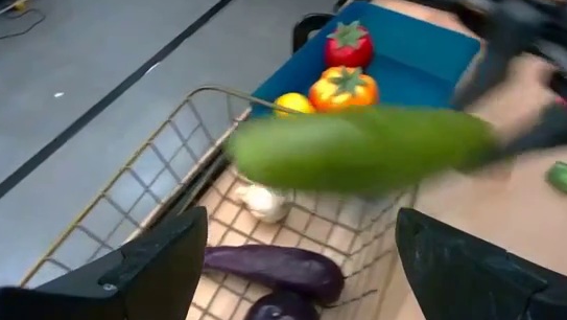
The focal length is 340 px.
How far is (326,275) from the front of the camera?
29.9 cm

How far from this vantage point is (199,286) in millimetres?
337

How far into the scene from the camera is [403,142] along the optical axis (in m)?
0.16

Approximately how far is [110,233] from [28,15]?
191.1cm

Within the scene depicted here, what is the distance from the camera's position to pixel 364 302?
0.32 metres

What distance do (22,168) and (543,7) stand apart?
1.84 m

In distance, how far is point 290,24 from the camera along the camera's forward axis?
77.79 inches

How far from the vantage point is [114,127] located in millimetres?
1588

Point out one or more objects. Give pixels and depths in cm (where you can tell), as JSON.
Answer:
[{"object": "orange tomato", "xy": [345, 87], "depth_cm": 39.8}, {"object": "white garlic", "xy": [259, 201], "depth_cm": 34.5}, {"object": "red tomato", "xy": [347, 44], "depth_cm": 45.5}, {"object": "yellow lemon", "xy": [292, 104]}]

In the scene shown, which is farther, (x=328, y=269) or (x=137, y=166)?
(x=137, y=166)

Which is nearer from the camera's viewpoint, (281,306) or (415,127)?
(415,127)

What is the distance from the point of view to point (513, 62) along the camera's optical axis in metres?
0.21

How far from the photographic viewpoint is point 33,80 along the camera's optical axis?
1.83 meters

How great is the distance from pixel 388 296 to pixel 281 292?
10.9cm

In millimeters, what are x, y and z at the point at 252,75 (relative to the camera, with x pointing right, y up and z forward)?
(-163, 434, 1747)

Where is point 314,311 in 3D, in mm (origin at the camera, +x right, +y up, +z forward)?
(27, -129, 287)

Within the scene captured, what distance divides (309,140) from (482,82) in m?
0.14

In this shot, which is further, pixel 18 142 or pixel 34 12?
pixel 34 12
